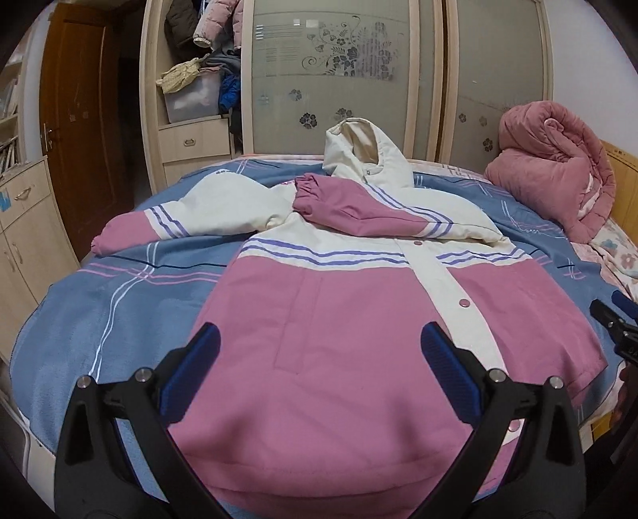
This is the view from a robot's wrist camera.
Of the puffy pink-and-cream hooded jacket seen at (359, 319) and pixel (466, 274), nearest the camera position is the puffy pink-and-cream hooded jacket seen at (359, 319).
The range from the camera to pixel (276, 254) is 32 cm.
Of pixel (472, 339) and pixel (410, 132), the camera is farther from pixel (410, 132).
